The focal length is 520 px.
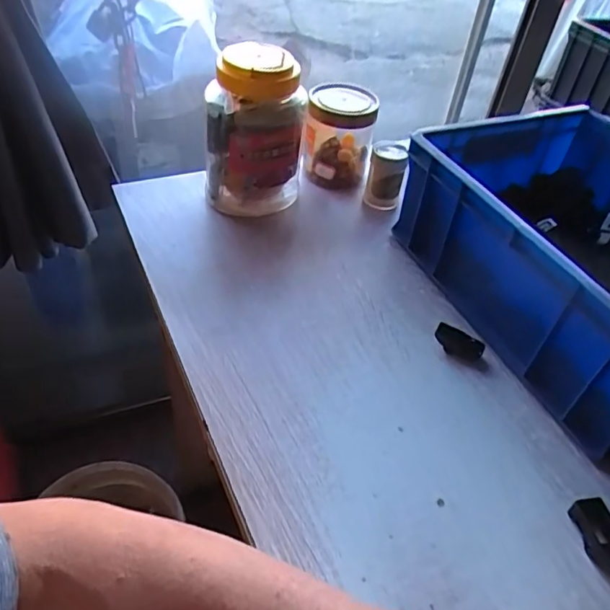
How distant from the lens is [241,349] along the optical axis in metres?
0.48

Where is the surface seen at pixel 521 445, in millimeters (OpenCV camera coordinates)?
(180, 116, 429)

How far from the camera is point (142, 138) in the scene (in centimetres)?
109.6

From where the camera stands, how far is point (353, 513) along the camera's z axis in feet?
1.24

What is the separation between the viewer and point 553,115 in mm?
601

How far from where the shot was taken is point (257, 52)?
1.731 ft

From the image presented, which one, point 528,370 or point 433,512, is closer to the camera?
point 433,512

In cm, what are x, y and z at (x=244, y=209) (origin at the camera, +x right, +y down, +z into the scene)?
(-7.3, -11.4, 61.6)

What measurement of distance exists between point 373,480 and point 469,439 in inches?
3.65

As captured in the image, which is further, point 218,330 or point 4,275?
point 4,275

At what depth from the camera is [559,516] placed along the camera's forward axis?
385 mm

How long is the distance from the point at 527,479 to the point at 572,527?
0.04 m

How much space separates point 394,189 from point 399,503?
38.9 centimetres

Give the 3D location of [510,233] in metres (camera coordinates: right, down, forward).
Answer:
(0.175, -0.061, 0.442)

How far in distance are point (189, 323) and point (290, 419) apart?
0.15 meters

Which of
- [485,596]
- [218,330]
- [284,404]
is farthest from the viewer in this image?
[218,330]

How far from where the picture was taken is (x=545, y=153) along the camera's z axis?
24.77 inches

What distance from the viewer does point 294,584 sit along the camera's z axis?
28.9cm

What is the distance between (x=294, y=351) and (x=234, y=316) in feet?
0.26

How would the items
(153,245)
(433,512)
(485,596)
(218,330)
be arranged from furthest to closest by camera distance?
(153,245)
(218,330)
(433,512)
(485,596)

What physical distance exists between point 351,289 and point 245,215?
6.68 inches

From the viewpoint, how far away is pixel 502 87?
0.97m

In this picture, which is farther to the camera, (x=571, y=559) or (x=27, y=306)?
(x=27, y=306)
